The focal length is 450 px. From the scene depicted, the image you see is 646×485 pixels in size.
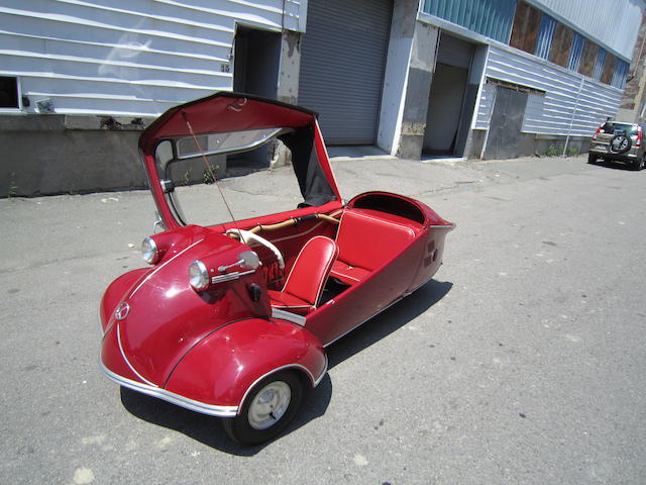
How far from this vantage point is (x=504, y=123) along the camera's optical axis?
15672 mm

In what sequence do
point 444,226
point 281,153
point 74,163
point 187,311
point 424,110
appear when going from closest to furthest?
point 187,311, point 444,226, point 74,163, point 281,153, point 424,110

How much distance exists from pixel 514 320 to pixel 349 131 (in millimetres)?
8890

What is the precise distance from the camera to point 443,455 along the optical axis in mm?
2457

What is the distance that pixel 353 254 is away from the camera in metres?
4.03

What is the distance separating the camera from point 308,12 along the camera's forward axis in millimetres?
9938

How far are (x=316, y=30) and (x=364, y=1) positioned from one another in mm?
1733

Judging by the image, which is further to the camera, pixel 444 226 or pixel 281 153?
pixel 281 153

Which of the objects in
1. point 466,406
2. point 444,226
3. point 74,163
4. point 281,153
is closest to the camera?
point 466,406

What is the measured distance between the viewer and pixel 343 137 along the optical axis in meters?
12.0

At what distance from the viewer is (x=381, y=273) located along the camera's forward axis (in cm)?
333

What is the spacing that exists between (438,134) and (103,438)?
14.6m

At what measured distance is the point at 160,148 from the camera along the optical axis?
299 cm

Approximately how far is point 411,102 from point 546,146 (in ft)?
33.9

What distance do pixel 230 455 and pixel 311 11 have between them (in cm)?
990

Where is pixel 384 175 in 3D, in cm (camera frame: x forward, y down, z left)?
(1024, -154, -140)

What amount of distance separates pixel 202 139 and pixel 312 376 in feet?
5.94

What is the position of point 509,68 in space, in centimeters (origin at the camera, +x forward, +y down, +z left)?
(1495, -585, -625)

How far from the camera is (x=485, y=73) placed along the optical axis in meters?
14.0

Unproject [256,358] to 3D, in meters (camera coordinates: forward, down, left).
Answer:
(2.27, 0.59, 0.34)

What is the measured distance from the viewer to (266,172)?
29.8ft

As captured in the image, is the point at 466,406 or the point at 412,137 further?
the point at 412,137

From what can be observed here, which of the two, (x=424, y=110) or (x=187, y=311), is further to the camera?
(x=424, y=110)
